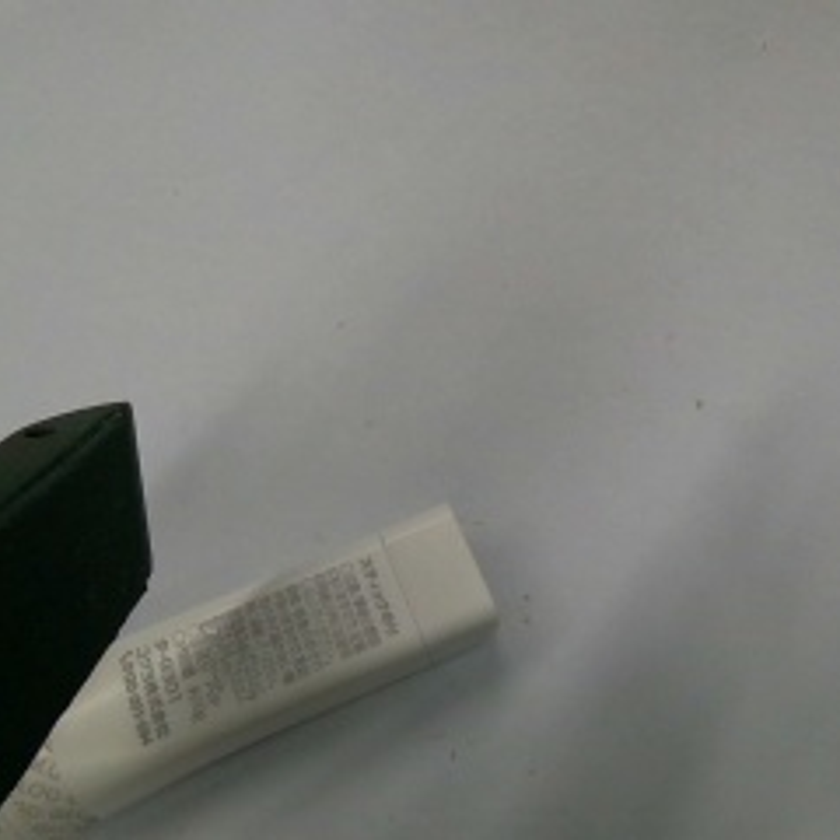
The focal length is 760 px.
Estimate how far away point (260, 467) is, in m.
0.143
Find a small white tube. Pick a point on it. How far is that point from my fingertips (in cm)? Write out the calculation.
Where the fingertips would meet: at (526, 433), depth: about 11.2 cm
Small white tube: at (292, 645), depth: about 10.9 cm
Forward = object depth - fingertip depth = 10.9 - 11.2 = -0.3 cm
Right of the fingertips: about -3.4 cm
Down from the fingertips: about 3.1 cm
Total distance = sqrt(forward^2 + right^2 + down^2) = sqrt((-0.3)^2 + (-3.4)^2 + 3.1^2) = 4.6 cm
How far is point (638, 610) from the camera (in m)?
0.130
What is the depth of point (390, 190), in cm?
16.6
